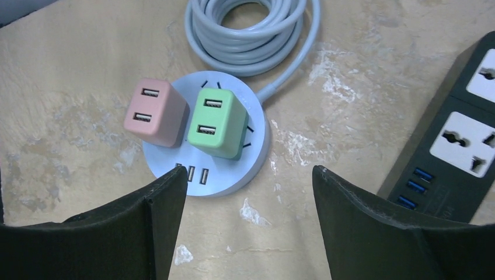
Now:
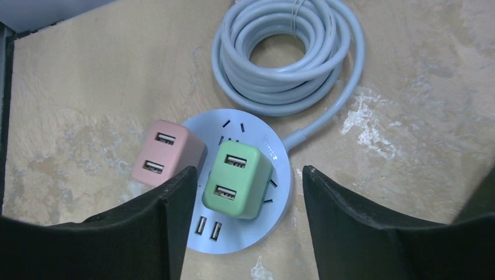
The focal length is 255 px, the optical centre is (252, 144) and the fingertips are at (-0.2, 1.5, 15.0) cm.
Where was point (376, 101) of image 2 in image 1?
[335, 54]
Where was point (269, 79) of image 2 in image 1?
[240, 38]
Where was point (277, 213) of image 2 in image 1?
[256, 154]
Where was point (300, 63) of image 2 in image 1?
[266, 20]
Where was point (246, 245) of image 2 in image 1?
[230, 184]
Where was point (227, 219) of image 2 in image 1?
[211, 159]
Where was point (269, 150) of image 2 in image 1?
[244, 102]
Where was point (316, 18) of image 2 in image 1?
out of view
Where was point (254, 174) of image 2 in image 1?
[230, 112]
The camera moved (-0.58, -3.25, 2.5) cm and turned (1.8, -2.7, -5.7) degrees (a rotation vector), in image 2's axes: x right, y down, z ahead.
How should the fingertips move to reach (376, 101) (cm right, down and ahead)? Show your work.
Match in image 1: (335, 54)
Lens distortion: small
With the camera's turn undone = (335, 54) rotated by (-1.8, 2.7, 5.7) degrees = (356, 71)
Disparity in y = 71 - 101 = -30 px
Pixels from centre = 71 - 144 = -73 px
Depth = (focal length · move down - pixels from centre · move ahead) / disparity = (255 · (-3.25) - (-73) · 2.5) / (-30) = (-828.75 - (-182.5)) / (-30) = -646.25 / (-30) = 21.5 cm
Right of the camera = (x - centre x) · depth / focal length = (376 - 252) · 21.5 / 255 = 10.5 cm
Down from the camera = (y - centre y) · depth / focal length = (101 - 144) · 21.5 / 255 = -3.6 cm
From the fingertips = (right, down, depth) - fingertips = (10.5, -3.6, 21.5) - (-0.2, 1.5, 15.0) = (10.7, -5.1, 6.5) cm
Would the fingertips close on that exact spot? no
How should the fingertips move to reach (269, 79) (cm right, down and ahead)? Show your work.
Match in image 1: (240, 38)
Lens distortion: small
With the camera's turn undone = (240, 38) rotated by (-1.8, 2.7, 5.7) degrees = (262, 47)
Disparity in y = 47 - 79 = -32 px
Pixels from centre = 47 - 144 = -97 px
Depth = (focal length · move down - pixels from centre · move ahead) / disparity = (255 · (-3.25) - (-97) · 2.5) / (-32) = (-828.75 - (-242.5)) / (-32) = -586.25 / (-32) = 18.3 cm
Right of the camera = (x - centre x) · depth / focal length = (269 - 252) · 18.3 / 255 = 1.2 cm
Down from the camera = (y - centre y) · depth / focal length = (79 - 144) · 18.3 / 255 = -4.7 cm
From the fingertips = (right, down, depth) - fingertips = (1.2, -4.7, 18.3) - (-0.2, 1.5, 15.0) = (1.4, -6.2, 3.3) cm
Would the fingertips close on that exact spot? no
